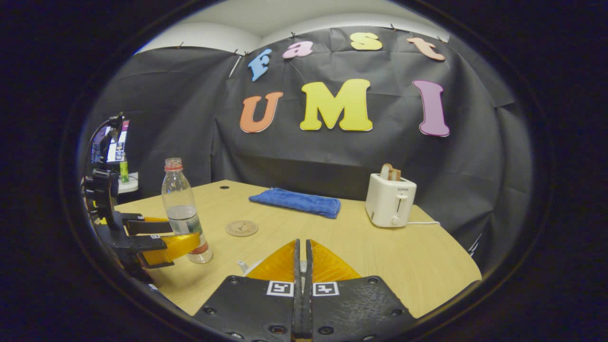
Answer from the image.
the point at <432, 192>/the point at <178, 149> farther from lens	The point at <178, 149>
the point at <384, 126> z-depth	52 cm
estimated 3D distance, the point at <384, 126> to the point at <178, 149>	119 cm
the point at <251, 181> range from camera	86 cm
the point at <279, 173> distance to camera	77 cm
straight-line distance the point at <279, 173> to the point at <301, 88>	53 cm
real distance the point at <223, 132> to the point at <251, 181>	45 cm
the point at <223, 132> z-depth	88 cm
